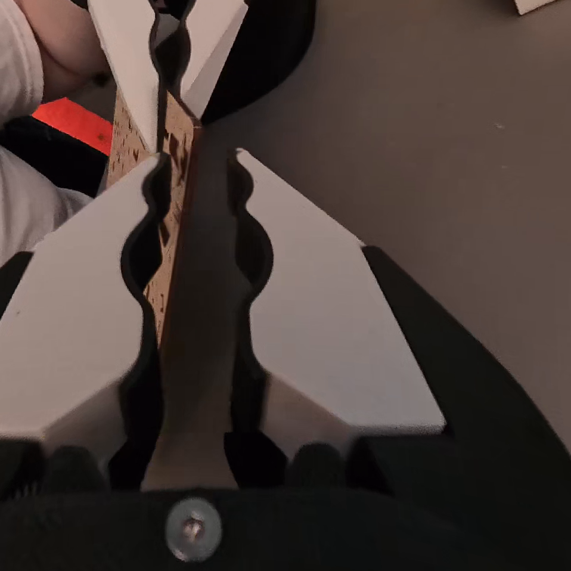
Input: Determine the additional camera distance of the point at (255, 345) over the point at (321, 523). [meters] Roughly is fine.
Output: 0.02 m.
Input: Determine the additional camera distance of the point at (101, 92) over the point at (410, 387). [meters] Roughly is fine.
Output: 2.11 m.
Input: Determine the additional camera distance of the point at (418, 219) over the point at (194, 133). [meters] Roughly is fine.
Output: 0.07 m.
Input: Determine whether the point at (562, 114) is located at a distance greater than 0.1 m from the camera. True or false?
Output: True
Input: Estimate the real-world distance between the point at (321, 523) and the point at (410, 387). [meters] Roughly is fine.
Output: I get 0.03 m.
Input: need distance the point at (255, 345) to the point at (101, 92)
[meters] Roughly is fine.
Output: They're about 2.51 m apart.
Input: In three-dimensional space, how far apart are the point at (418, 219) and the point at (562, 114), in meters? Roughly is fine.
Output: 0.07 m or so.
